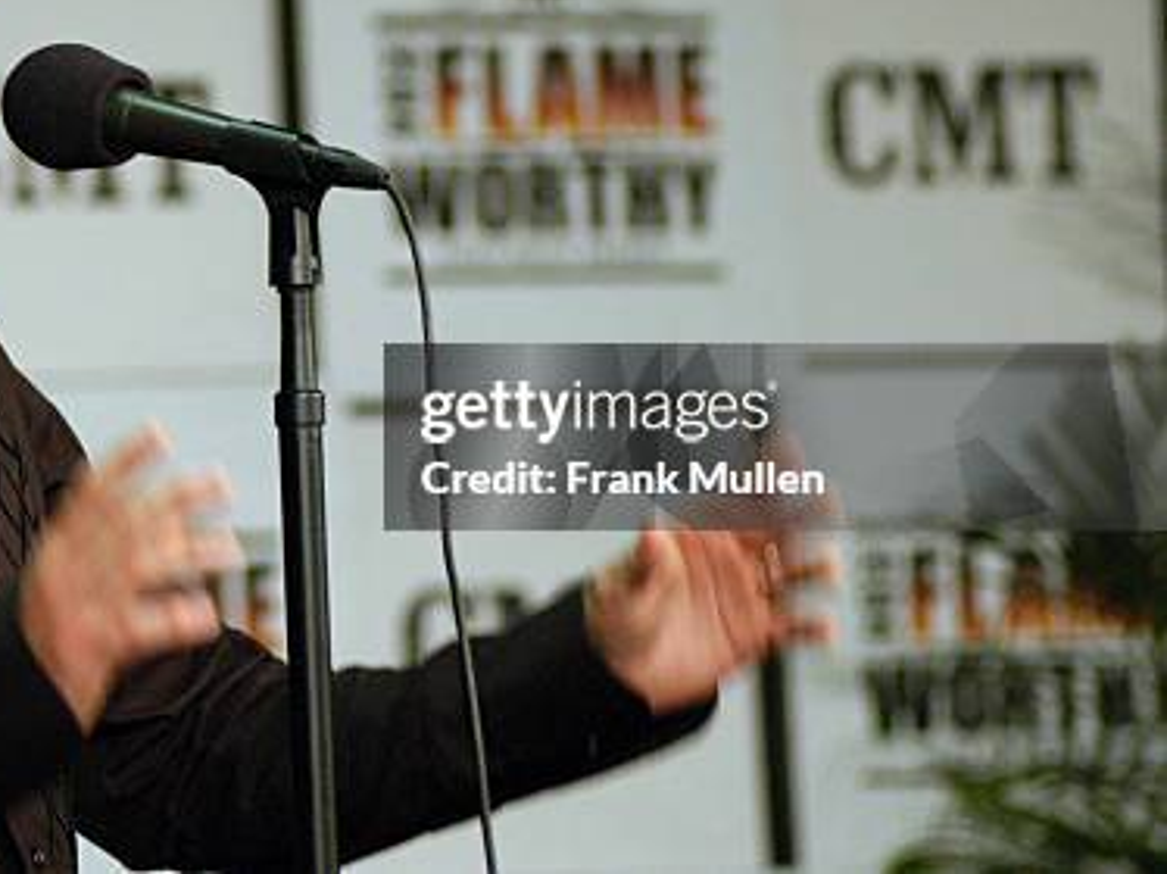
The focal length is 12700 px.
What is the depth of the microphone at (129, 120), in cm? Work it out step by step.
Opposite edges: (6, 134), (382, 166)
Physical size across the line of sight ≈ 14.2 cm
Size in the image = √((382 - 6)² + (166 - 134)²) = 377 px
Distance = focal length · physical size / size in the image = 12700 · 14.2 / 377 = 478.4 cm
